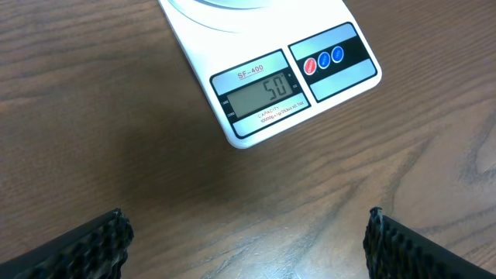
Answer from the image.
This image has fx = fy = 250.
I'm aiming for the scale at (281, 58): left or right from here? right
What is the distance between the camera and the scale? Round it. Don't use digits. twenty-one centimetres
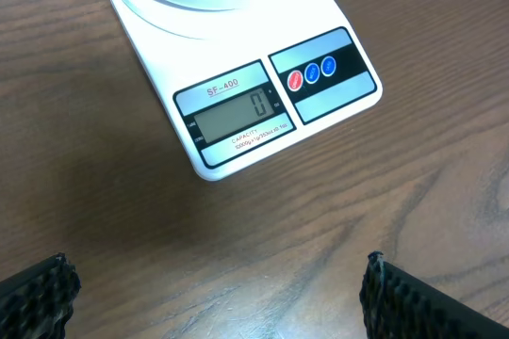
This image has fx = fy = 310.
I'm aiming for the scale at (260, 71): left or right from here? right
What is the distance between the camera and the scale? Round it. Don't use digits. twenty-one centimetres
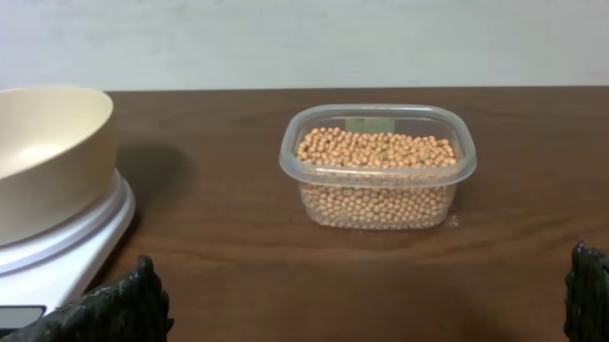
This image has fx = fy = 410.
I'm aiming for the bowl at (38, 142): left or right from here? left
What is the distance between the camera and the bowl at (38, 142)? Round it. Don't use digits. thirty-seven centimetres
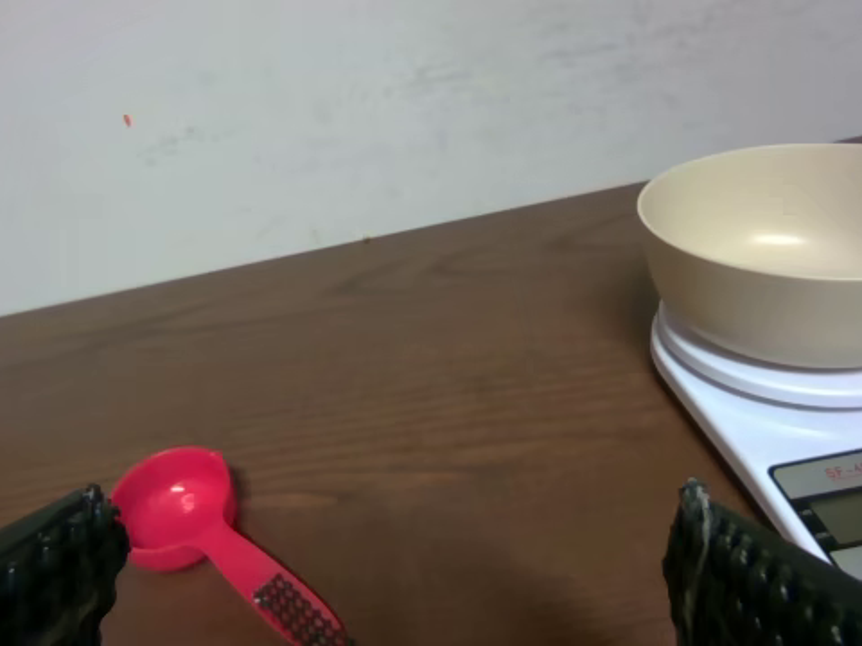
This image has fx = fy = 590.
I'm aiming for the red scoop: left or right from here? left
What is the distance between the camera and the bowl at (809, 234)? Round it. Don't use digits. thirty-six centimetres
